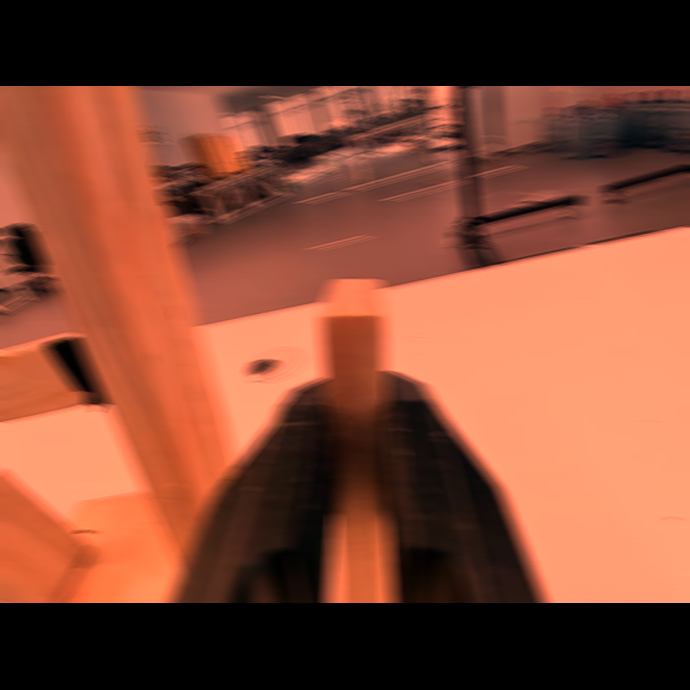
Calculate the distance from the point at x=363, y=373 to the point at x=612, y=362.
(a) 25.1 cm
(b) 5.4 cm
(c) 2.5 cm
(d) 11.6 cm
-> a
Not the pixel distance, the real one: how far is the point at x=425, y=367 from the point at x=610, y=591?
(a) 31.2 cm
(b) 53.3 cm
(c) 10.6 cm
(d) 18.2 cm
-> d
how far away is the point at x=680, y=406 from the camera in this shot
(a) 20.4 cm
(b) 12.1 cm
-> a
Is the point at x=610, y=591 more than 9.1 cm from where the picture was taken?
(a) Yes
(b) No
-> a
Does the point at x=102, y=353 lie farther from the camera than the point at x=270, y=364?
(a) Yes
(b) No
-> b
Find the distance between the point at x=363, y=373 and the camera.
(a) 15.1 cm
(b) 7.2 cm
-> b
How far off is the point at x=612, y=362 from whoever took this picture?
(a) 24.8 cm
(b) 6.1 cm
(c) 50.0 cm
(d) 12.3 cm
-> a
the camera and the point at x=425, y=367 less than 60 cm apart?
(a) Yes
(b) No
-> a
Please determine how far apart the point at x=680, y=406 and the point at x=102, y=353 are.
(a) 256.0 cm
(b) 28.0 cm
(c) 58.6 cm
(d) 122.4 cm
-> b
